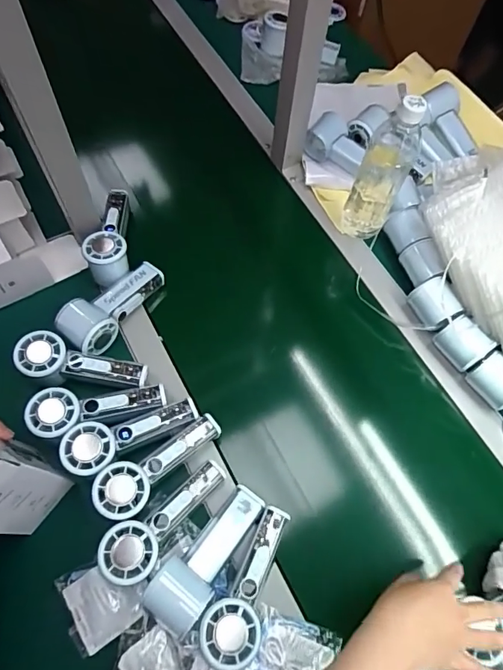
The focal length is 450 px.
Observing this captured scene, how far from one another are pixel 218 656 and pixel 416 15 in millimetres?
1317

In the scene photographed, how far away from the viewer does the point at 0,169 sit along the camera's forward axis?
663mm

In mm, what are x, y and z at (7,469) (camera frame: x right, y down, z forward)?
(-200, 110, 367)

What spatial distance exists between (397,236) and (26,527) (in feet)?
1.98

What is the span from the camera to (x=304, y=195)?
735 millimetres

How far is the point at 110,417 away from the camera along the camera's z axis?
1.701ft

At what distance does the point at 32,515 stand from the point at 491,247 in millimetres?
606

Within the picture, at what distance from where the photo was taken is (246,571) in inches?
18.01

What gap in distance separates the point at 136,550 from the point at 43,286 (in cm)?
37.6

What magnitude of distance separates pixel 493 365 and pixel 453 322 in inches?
2.80

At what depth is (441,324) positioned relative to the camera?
0.59 metres

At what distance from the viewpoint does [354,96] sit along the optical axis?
835mm

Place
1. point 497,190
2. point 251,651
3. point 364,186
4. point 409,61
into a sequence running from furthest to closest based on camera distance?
1. point 409,61
2. point 364,186
3. point 497,190
4. point 251,651

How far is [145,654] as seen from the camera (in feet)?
1.48

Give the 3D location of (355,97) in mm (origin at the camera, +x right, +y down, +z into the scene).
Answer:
(193, -441, 833)

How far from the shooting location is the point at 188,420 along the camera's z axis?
1.766 ft

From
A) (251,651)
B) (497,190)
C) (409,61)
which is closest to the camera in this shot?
(251,651)

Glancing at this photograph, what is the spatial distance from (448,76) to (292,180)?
0.34 m

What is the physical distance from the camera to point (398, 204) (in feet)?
2.17

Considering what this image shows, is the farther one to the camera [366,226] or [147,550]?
[366,226]

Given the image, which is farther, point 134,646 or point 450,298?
point 450,298

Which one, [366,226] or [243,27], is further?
[243,27]

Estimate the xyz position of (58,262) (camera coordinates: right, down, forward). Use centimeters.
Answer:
(-28.4, -10.7, 66.1)
